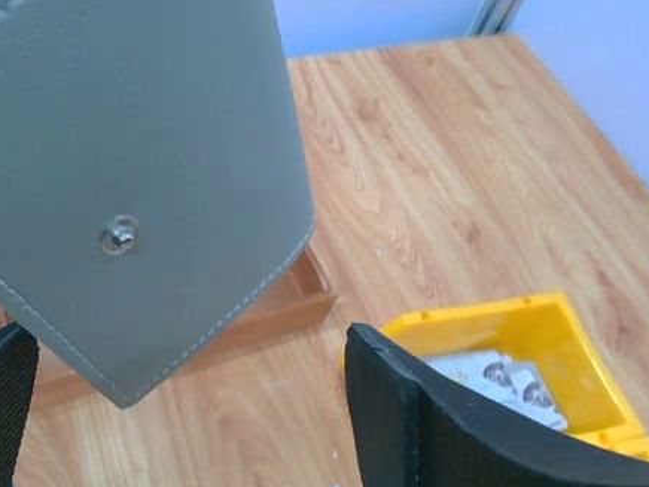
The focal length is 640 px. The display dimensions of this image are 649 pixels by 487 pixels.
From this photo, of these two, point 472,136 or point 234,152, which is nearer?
point 234,152

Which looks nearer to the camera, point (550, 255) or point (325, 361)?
point (325, 361)

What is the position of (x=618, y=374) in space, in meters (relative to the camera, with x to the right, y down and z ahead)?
(0.255, 0.117, 0.613)

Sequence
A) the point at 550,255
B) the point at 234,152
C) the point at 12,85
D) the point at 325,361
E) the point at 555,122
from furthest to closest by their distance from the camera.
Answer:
the point at 555,122
the point at 550,255
the point at 325,361
the point at 234,152
the point at 12,85

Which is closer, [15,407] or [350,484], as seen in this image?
[15,407]

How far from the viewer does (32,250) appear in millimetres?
105

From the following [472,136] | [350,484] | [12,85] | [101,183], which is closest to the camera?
[12,85]

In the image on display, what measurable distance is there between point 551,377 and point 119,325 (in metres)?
0.486

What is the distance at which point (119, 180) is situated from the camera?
11.2 centimetres

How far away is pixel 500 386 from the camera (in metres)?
0.548

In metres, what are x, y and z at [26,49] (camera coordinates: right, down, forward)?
(-0.042, -0.028, 0.086)

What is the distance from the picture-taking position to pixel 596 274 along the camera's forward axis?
0.680 m

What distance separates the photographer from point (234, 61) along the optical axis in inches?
4.71

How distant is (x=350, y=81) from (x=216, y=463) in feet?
1.571

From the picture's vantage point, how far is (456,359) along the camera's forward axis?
1.821 ft

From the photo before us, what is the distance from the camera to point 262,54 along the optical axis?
0.125 m

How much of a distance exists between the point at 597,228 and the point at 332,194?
0.922 ft

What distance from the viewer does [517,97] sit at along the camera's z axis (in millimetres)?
823

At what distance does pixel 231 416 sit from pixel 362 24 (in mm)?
535

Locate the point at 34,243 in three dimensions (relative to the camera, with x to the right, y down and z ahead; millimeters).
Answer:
(-50, 0, 105)

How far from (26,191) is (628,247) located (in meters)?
0.709

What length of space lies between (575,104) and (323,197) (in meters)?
0.375

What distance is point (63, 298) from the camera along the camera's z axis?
0.382 ft
